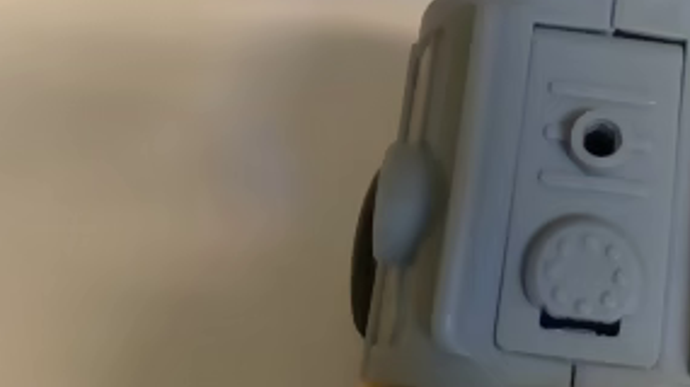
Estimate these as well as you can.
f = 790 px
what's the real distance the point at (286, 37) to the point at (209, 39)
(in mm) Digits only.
17
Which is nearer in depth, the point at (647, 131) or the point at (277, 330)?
point at (647, 131)
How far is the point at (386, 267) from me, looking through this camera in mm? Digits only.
91
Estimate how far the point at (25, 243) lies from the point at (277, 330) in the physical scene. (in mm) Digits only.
53
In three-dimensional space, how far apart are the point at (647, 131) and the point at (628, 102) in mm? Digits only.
4
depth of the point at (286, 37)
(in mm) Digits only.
186
